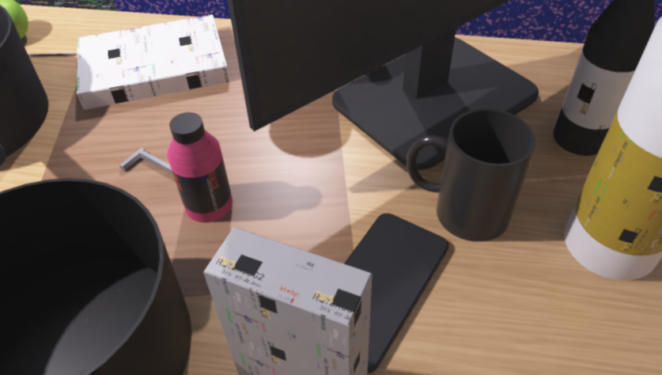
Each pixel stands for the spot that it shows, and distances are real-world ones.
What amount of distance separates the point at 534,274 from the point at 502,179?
107mm

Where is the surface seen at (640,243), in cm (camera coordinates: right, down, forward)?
(26.7, 4.8, 49.4)

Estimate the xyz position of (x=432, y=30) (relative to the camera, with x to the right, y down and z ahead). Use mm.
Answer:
(110, -171, 624)

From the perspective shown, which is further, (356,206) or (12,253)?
(356,206)

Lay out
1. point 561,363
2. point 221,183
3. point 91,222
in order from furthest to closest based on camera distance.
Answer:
point 221,183
point 91,222
point 561,363

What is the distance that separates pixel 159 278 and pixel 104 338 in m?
0.137

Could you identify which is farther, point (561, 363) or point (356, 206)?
point (356, 206)

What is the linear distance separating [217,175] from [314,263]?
0.243 m

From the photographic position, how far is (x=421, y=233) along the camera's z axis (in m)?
0.569

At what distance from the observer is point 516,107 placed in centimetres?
68.9

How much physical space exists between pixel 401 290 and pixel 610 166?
0.207m

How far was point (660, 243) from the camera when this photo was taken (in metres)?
0.495

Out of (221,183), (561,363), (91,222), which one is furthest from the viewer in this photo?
(221,183)

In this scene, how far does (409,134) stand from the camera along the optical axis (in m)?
0.661

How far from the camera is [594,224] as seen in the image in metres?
0.512

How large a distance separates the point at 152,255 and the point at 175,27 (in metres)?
0.397

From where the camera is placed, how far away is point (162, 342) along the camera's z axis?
0.432 meters

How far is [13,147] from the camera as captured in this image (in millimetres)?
671

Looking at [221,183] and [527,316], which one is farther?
[221,183]

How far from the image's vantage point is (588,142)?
2.073ft

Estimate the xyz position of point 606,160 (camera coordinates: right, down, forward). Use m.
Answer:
(0.229, -0.023, 0.477)

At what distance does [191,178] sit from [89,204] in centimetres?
9.3

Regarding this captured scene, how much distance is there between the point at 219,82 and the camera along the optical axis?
0.749m
